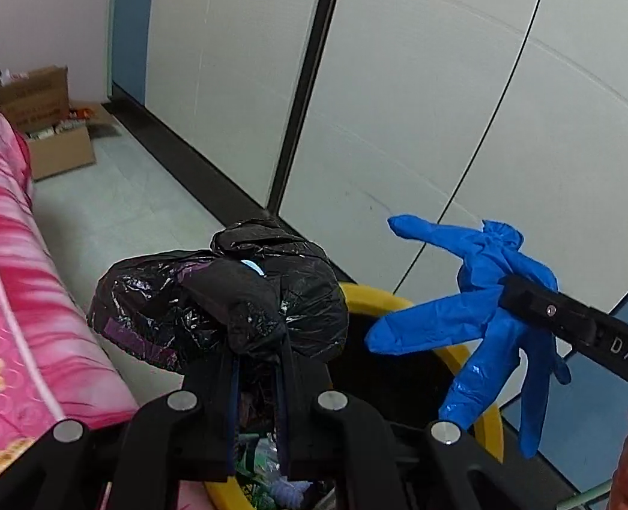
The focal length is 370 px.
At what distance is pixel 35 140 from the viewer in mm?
989

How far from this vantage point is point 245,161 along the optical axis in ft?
3.166

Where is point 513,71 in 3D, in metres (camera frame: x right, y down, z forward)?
(0.320, -0.273, 0.460)

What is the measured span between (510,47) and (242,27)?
626mm

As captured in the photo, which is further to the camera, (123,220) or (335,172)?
(123,220)

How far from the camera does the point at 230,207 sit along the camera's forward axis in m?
1.097

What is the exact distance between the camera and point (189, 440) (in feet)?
0.220

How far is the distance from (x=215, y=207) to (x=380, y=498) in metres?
1.172

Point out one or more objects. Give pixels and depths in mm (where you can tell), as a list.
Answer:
- yellow-rimmed bin (489,439)
- black bag (220,301): 107 mm

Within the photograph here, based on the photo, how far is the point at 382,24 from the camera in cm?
56.1

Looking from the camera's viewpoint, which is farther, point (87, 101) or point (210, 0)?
point (87, 101)

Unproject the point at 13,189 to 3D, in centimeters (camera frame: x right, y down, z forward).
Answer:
(-35.5, -7.5, 32.7)

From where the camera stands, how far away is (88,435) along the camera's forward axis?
59 millimetres

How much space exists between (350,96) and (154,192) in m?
0.825

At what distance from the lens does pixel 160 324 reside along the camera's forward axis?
120 mm

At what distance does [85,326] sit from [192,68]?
939 mm

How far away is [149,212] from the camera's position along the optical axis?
1.121 metres

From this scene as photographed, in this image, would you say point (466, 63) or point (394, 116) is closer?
point (466, 63)
